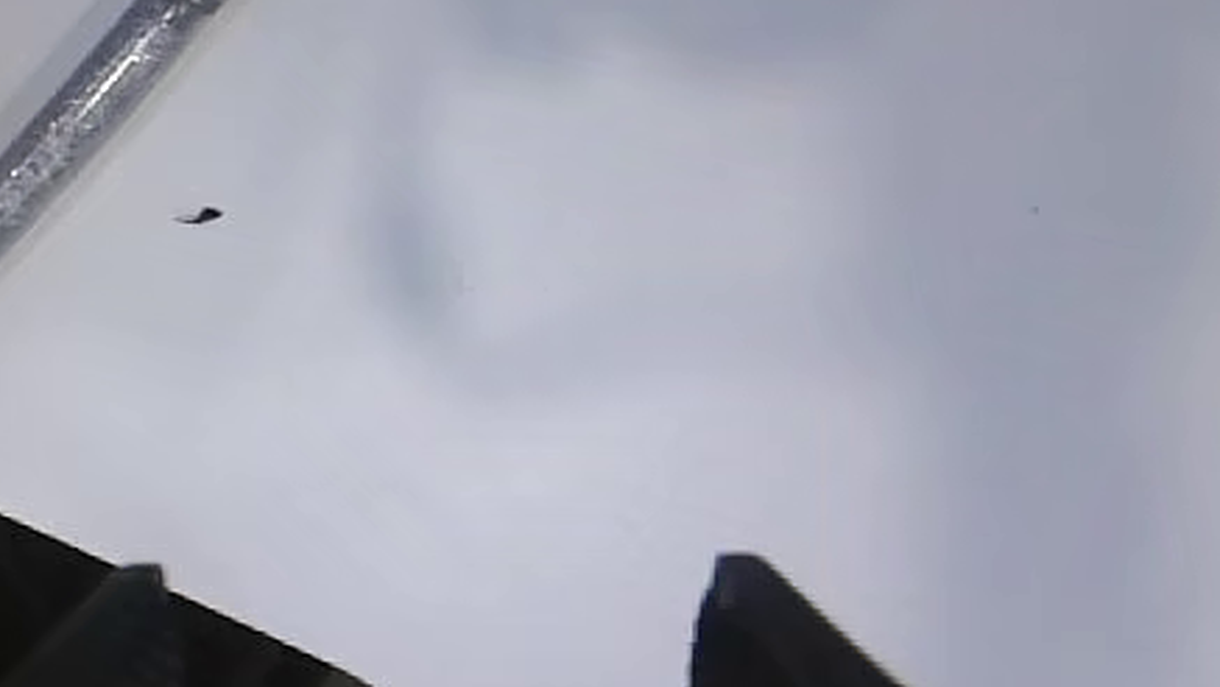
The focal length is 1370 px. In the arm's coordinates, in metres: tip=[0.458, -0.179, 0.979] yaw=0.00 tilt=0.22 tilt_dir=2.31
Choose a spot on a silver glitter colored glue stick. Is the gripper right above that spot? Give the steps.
Silver glitter colored glue stick: at (129, 62)
Where the gripper would land: (542, 208)
Gap right in the image ~ -0.088 m
Gap up in the image ~ 0.031 m
Image right, in the arm's axes = (cos(yaw), sin(yaw)) = (cos(0.00), sin(0.00)) = (1.000, 0.000)
Image up, in the arm's axes = (-sin(yaw), cos(yaw)) = (0.000, 1.000)
Move = gap right * image right + gap up * image up = -0.088 * (1.000, 0.000) + 0.031 * (0.000, 1.000) = (-0.088, 0.031) m
Goal = tip + move = (0.458, -0.179) + (-0.088, 0.031) = (0.370, -0.148) m
Distance to move = sqrt((-0.088)**2 + 0.031**2) = 0.093 m
Lined up (within 0.02 m)? 0.093 >= 0.02, so no
